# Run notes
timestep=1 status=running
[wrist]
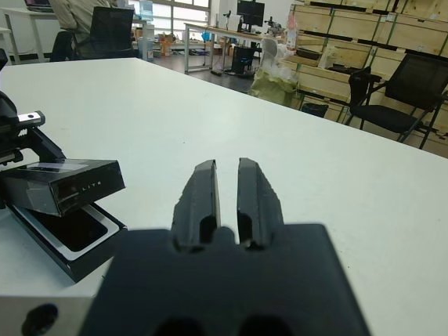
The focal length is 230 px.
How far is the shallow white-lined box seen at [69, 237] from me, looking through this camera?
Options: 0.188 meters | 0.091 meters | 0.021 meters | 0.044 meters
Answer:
0.188 meters
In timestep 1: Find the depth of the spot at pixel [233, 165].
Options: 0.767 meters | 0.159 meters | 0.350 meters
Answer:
0.350 meters
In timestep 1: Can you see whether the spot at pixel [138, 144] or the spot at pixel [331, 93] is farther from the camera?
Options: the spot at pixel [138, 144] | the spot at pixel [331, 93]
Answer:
the spot at pixel [331, 93]
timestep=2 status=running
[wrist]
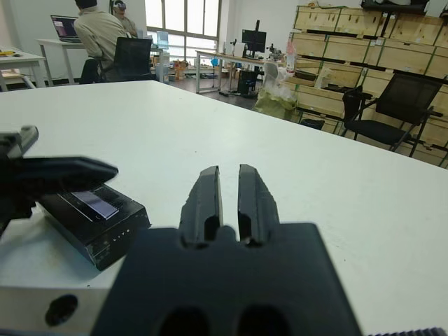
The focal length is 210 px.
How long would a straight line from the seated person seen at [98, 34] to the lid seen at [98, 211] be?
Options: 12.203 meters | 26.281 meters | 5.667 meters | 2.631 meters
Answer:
2.631 meters
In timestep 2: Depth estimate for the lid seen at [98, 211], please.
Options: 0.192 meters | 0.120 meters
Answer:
0.192 meters
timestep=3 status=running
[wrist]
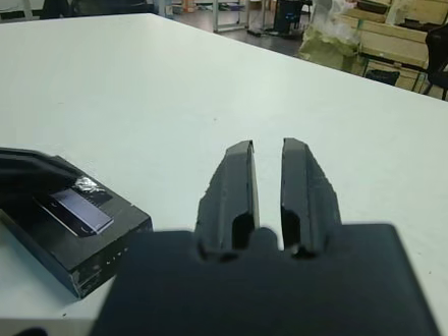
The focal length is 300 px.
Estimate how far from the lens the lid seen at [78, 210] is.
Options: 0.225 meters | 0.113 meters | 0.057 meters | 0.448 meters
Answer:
0.225 meters
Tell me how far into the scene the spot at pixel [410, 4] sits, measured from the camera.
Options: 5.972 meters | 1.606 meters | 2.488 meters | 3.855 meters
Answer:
2.488 meters
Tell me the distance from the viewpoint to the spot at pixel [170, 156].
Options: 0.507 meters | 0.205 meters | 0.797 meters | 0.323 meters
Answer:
0.323 meters
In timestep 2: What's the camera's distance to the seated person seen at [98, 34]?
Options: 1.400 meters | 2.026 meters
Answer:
2.026 meters
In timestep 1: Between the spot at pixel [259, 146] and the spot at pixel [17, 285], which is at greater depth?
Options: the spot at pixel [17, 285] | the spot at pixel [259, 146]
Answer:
the spot at pixel [259, 146]
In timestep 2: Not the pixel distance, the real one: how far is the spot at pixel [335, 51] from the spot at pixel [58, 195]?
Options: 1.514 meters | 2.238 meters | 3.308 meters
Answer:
3.308 meters
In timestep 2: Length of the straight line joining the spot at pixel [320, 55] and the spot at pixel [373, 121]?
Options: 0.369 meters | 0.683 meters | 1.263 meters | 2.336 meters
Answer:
1.263 meters
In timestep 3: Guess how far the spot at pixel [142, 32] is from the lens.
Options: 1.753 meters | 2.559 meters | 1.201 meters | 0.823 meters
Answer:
0.823 meters
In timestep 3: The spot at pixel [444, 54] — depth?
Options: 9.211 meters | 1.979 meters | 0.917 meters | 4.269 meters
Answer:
1.979 meters
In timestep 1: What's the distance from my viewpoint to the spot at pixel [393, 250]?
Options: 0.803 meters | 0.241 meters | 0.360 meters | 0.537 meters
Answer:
0.241 meters
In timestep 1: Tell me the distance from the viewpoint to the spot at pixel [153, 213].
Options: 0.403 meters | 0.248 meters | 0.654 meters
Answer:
0.248 meters
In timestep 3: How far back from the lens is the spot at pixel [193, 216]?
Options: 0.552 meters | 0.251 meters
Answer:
0.251 meters
